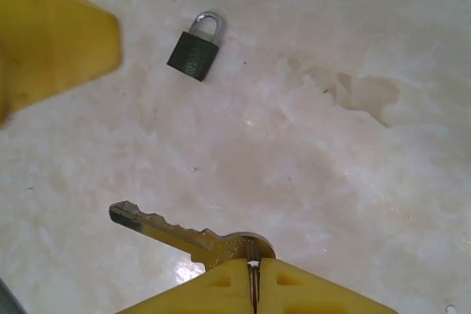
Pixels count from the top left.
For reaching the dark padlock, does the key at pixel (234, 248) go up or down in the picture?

up

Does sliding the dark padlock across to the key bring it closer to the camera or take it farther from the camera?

closer

